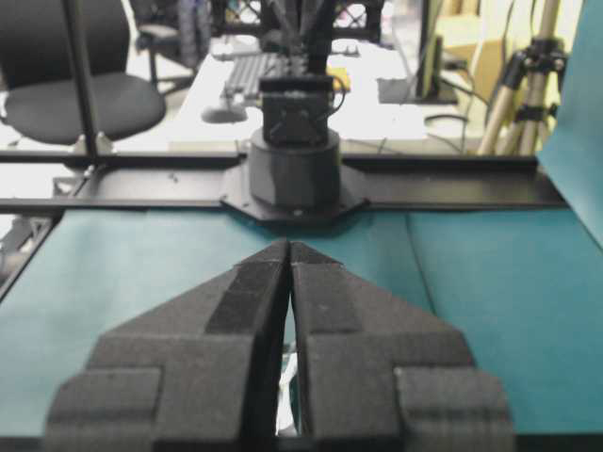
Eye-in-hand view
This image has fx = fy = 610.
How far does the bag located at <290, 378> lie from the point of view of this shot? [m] 0.533
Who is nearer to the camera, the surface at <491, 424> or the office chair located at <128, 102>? surface at <491, 424>
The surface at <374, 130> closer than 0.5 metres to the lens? no
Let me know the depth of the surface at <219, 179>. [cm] 91.1
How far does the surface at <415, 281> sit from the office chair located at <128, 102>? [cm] 149.2
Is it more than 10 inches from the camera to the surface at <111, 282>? yes
